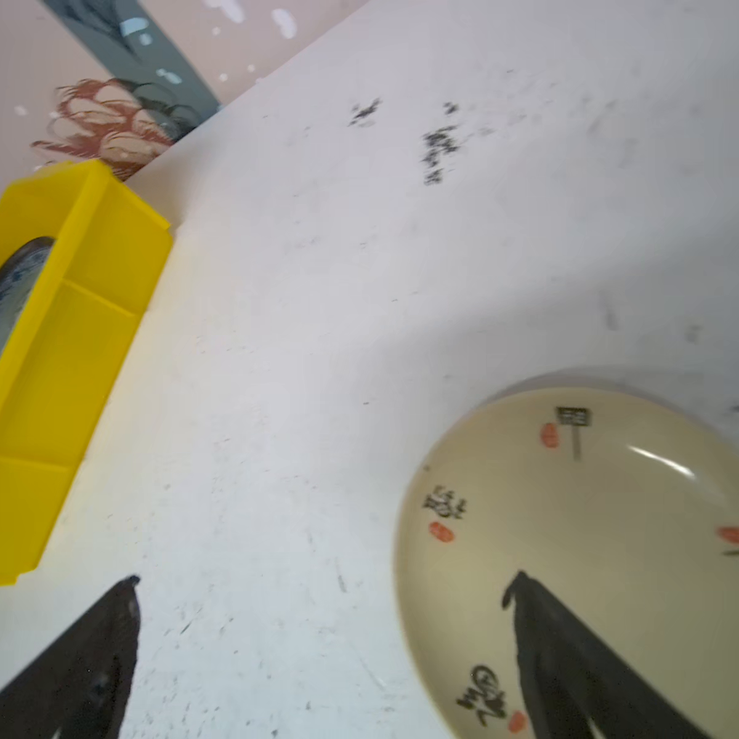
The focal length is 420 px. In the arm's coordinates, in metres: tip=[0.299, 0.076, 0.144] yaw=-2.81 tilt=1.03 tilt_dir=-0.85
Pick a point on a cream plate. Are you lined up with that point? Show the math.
Cream plate: pixel (635, 544)
Spot straight below the gripper: (477, 594)
Error right in the image ≈ 0.067 m
Error up in the image ≈ 0.018 m
Image right, in the arm's axes = (cos(yaw), sin(yaw)) = (cos(-2.81), sin(-2.81)) = (-0.946, -0.326)
Image up, in the arm's axes = (-sin(yaw), cos(yaw)) = (0.326, -0.946)
Move = error right × image right + error up × image up = 0.067 × (-0.946, -0.326) + 0.018 × (0.326, -0.946) = (-0.058, -0.039) m
Target = tip + move = (0.299, 0.076) + (-0.058, -0.039) = (0.241, 0.037) m
Distance to move = √((-0.058)² + (-0.039)²) = 0.070 m
Lined up (within 0.02 m)? 0.070 ≥ 0.02, so no
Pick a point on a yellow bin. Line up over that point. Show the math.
Yellow bin: pixel (26, 416)
Spot straight below the gripper: (477, 594)
Error right in the image ≈ -0.338 m
Error up in the image ≈ 0.120 m
Image right, in the arm's axes = (cos(yaw), sin(yaw)) = (cos(-2.81), sin(-2.81)) = (-0.946, -0.326)
Image up, in the arm's axes = (-sin(yaw), cos(yaw)) = (0.326, -0.946)
Move = error right × image right + error up × image up = -0.338 × (-0.946, -0.326) + 0.120 × (0.326, -0.946) = (0.359, -0.003) m
Target = tip + move = (0.299, 0.076) + (0.359, -0.003) = (0.658, 0.073) m
Distance to move = √(0.359² + (-0.003)²) = 0.359 m
Lined up already (within 0.02 m)? 0.359 ≥ 0.02, so no
